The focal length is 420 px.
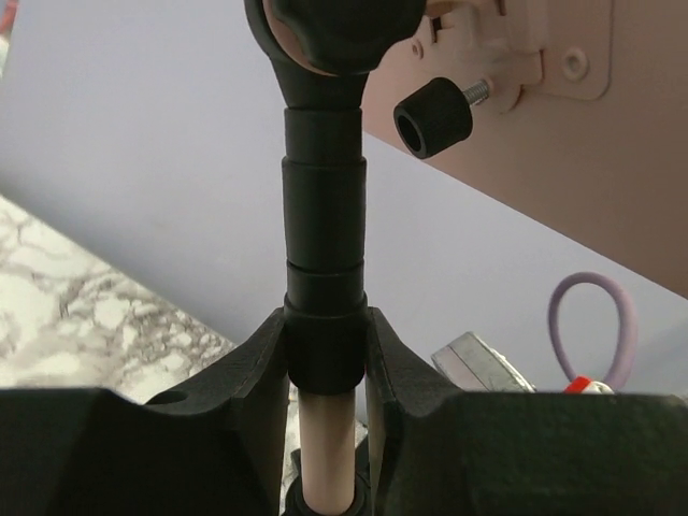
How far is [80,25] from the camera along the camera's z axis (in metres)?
0.508

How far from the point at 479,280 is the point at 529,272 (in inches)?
2.53

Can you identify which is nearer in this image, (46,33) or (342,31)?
(342,31)

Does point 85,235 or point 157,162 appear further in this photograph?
point 85,235

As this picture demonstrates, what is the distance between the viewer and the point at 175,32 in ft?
1.625

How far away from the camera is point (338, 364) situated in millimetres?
126

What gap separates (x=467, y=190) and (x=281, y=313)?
438mm

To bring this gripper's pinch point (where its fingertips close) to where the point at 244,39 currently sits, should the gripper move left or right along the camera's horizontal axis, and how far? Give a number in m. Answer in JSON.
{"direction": "left", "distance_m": 0.113}

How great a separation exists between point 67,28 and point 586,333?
0.796 m

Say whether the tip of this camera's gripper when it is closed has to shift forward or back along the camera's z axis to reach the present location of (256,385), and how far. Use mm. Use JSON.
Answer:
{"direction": "back", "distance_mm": 68}

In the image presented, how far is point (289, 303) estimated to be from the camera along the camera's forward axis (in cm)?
12.6

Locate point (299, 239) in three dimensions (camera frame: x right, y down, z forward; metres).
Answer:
(-0.013, -0.007, 0.115)

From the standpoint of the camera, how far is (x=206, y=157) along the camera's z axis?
0.553 meters

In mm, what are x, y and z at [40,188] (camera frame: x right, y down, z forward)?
(-450, -109, 611)

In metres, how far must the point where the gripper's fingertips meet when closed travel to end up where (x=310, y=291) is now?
0.033

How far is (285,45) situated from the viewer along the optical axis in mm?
91

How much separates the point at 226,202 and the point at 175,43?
0.200m

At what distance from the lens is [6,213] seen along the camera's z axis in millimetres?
560

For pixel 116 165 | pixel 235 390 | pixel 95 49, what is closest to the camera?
pixel 235 390

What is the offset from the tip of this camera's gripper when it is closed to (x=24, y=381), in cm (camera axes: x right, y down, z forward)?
(-31.9, 10.0, 27.0)

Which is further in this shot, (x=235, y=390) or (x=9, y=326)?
(x=9, y=326)

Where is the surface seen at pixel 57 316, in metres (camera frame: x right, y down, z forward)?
(-0.343, 0.063, 0.493)

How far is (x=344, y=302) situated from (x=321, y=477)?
70 millimetres

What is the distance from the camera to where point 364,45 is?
0.089 meters

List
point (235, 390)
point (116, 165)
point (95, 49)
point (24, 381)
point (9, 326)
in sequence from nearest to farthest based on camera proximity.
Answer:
point (235, 390) → point (24, 381) → point (9, 326) → point (95, 49) → point (116, 165)

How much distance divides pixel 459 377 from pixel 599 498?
15.5 cm

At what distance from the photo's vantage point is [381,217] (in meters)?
0.553
